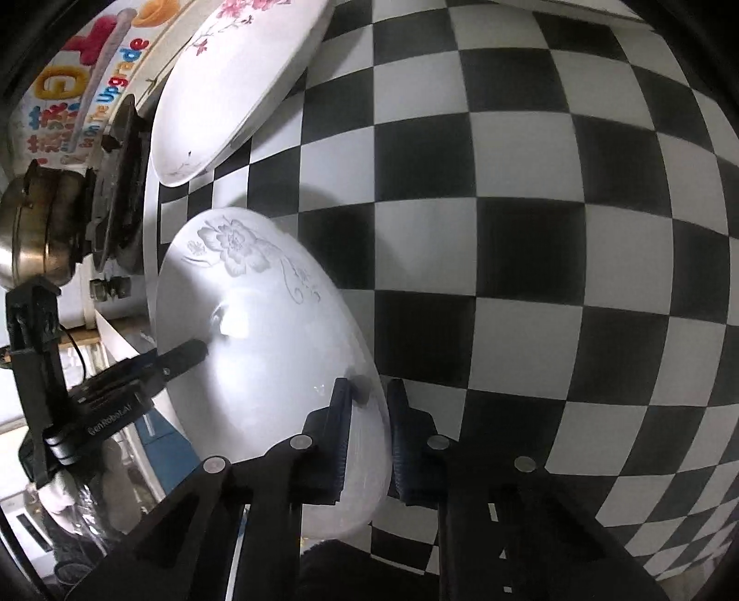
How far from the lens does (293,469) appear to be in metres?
0.07

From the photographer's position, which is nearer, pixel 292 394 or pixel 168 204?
pixel 292 394

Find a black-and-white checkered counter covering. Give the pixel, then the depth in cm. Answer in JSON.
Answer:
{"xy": [508, 231], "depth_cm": 9.3}

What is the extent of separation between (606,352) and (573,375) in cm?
1.7

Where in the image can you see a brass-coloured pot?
(33,231)

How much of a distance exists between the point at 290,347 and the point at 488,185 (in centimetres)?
12.6

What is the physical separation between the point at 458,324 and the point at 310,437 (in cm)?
6.9

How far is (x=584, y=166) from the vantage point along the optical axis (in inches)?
2.83

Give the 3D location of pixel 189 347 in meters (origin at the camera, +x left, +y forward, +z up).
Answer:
(0.133, 0.180, -0.026)

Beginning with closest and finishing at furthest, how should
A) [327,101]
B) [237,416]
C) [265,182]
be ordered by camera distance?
1. [327,101]
2. [265,182]
3. [237,416]

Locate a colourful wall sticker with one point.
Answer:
(88, 88)

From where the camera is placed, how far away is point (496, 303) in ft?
0.33

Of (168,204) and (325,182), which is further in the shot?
(168,204)

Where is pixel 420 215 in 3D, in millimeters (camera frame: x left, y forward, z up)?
(-20, 107, 38)

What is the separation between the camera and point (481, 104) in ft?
0.28

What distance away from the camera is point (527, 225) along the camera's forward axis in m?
0.09

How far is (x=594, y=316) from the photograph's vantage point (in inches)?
3.23

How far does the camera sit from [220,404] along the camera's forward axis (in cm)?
19.3

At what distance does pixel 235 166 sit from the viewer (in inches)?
6.00

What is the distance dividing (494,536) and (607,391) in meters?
0.08
